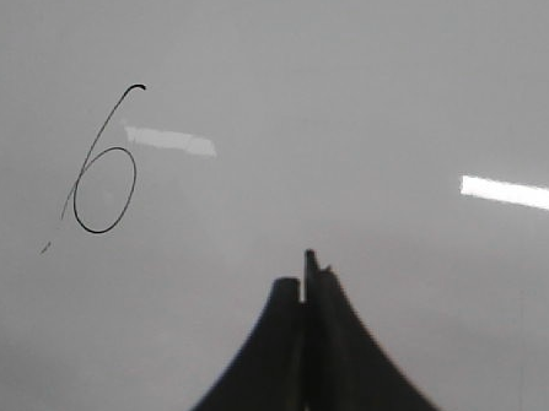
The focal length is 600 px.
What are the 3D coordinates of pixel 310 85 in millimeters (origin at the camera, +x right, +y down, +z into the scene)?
(25, -84, 414)

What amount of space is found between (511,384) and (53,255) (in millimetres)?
341

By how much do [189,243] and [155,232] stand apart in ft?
0.098

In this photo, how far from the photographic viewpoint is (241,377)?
81 millimetres

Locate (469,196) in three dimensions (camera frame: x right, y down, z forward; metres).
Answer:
(0.121, -0.005, 0.372)

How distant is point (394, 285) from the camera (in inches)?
15.24

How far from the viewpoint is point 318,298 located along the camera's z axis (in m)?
0.103

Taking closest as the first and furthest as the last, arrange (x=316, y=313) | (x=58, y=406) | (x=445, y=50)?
(x=316, y=313), (x=445, y=50), (x=58, y=406)

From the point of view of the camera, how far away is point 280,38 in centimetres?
42.4

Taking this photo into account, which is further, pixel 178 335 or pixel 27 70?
pixel 27 70

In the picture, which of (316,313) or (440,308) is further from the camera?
(440,308)

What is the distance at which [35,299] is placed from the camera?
49.0 centimetres

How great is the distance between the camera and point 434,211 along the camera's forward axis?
380 mm

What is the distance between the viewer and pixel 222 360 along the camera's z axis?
42.9cm

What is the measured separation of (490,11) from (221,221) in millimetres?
229

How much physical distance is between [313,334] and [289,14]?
0.365 metres

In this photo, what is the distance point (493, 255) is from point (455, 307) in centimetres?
3.9

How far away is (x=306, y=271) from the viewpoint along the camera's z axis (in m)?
0.403

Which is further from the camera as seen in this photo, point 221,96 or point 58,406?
point 58,406

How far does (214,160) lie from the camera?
1.441 feet

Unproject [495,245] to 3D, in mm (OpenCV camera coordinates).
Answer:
(134, 24, 365)

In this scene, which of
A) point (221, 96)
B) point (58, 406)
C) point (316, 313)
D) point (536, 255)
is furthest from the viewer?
point (58, 406)
